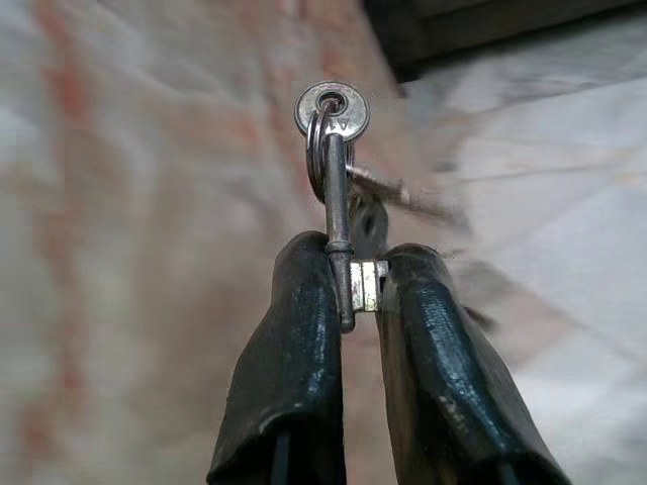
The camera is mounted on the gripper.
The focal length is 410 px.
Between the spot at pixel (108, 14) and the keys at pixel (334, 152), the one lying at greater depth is the spot at pixel (108, 14).
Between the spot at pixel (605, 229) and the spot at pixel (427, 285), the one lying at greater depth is the spot at pixel (605, 229).
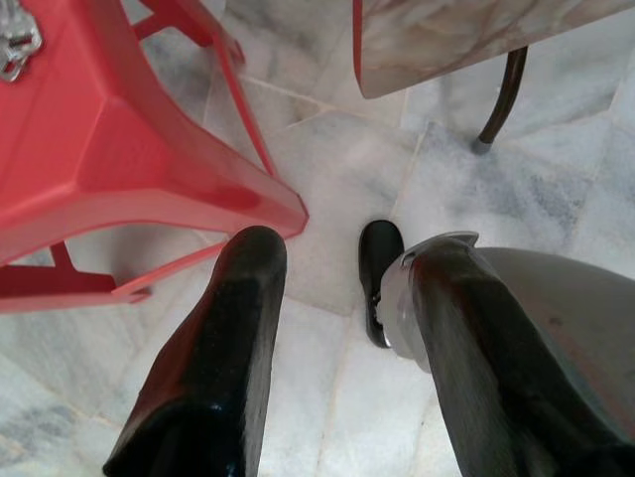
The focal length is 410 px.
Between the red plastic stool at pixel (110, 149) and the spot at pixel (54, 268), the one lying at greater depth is the spot at pixel (54, 268).
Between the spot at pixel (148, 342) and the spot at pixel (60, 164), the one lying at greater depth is the spot at pixel (148, 342).
